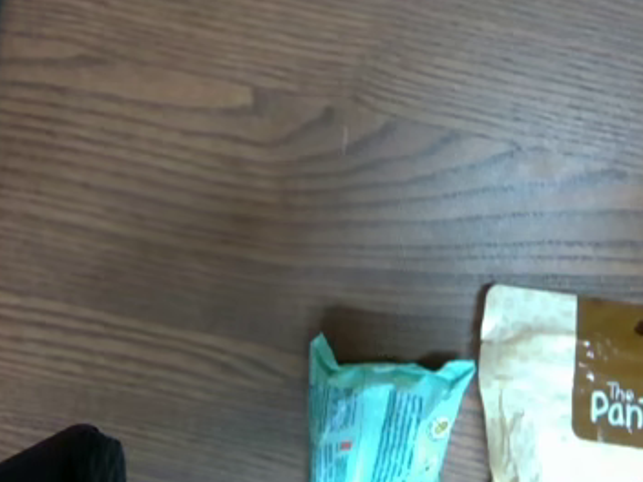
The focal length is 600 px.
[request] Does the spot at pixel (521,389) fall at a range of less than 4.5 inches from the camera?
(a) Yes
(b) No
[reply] b
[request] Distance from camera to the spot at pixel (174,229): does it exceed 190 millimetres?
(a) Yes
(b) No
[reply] a
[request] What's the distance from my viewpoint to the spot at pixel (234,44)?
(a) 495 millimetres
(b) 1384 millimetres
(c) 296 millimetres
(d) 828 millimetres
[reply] c
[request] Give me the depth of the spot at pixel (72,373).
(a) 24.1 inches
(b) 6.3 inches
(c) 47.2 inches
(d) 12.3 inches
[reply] d
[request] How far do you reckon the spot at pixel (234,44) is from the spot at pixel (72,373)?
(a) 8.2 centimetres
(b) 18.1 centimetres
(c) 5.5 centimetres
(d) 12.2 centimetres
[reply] b
